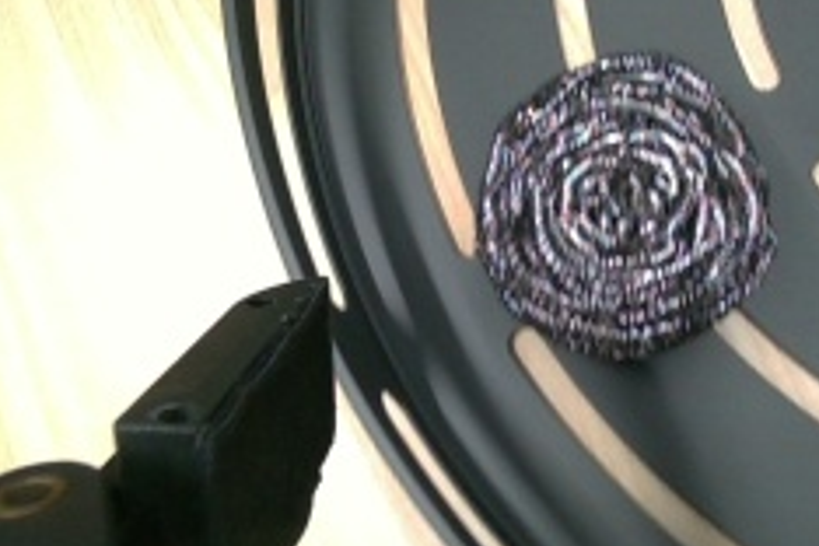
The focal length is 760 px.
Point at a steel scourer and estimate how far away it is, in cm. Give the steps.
Position in the image: (631, 211)
Edge pixels: (491, 273), (748, 144)
Size in pixels = sqrt((748 - 491)**2 + (273 - 144)**2) = 288 px
Actual size ~ 5.4 cm
Distance = focal length * actual size / size in pixels = 760 * 5.4 / 288 = 14.2 cm
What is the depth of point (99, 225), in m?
0.195
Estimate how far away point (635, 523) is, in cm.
16.9
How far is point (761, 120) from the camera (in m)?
0.177
